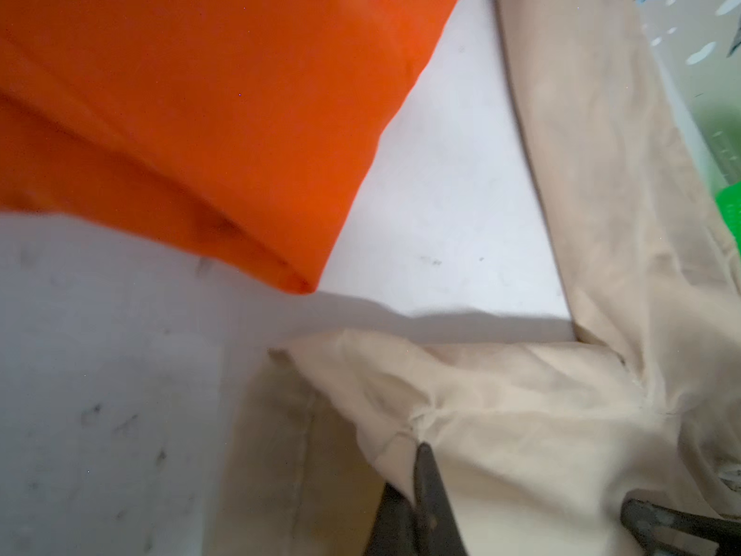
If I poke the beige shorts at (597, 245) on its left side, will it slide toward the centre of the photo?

no

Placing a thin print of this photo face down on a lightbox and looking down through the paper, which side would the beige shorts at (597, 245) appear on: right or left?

left

